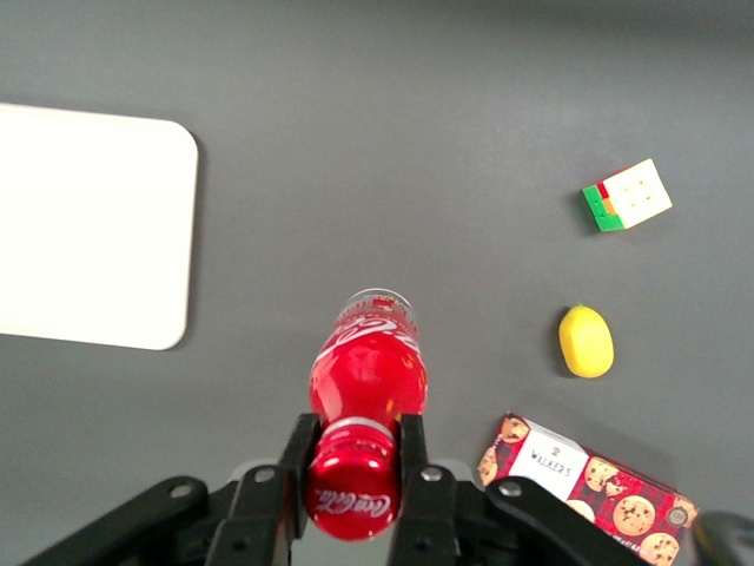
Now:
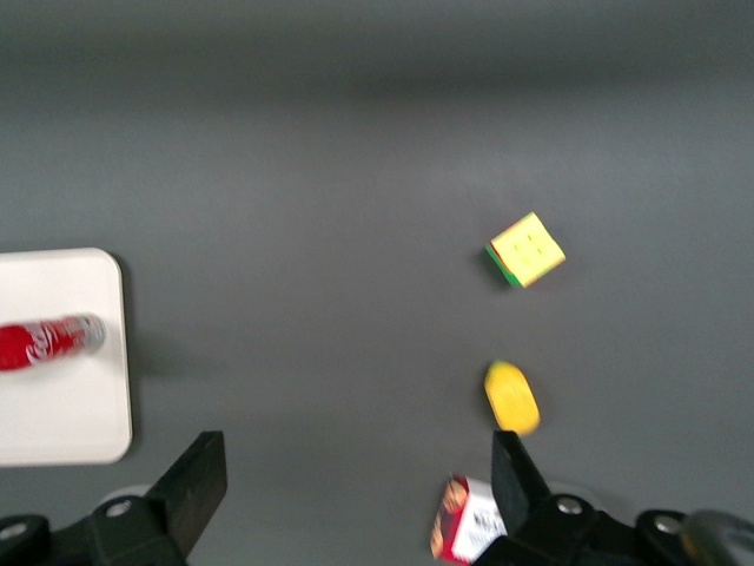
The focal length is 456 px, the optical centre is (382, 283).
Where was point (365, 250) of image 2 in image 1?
[462, 172]
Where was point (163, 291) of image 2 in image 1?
[242, 180]
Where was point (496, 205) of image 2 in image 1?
[602, 149]
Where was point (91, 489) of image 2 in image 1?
[133, 375]
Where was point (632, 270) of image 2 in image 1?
[721, 237]
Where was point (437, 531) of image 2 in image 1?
[490, 461]
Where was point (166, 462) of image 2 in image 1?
[218, 358]
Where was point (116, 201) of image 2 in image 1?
[205, 74]
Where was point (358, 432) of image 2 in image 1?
[423, 355]
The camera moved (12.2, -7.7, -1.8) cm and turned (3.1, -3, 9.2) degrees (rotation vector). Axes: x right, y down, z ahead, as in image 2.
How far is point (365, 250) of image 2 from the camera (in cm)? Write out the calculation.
In image 1: (462, 172)
Lens distortion: small
With the camera's turn undone = (462, 172) rotated by (-3.1, 3, -9.2) degrees = (469, 184)
Disparity in x = 469 − 365 = 104 px
Pixels from centre = 469 − 382 = 87 px
Depth = (focal length × move right − pixels from centre × move ahead) ÷ disparity = (456 × 12.2 − 87 × (-1.8)) ÷ 104 = (5563.2 − (-156.6)) ÷ 104 = 5719.8 ÷ 104 = 55.0 cm
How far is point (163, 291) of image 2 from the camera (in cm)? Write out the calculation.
In image 1: (242, 180)
Lens distortion: small
With the camera's turn undone = (242, 180) rotated by (-3.1, 3, -9.2) degrees = (257, 228)
Disparity in x = 257 − 163 = 94 px
Pixels from centre = 257 − 382 = -125 px
Depth = (focal length × move right − pixels from centre × move ahead) ÷ disparity = (456 × 12.2 − (-125) × (-1.8)) ÷ 94 = (5563.2 − 225) ÷ 94 = 5338.2 ÷ 94 = 56.8 cm
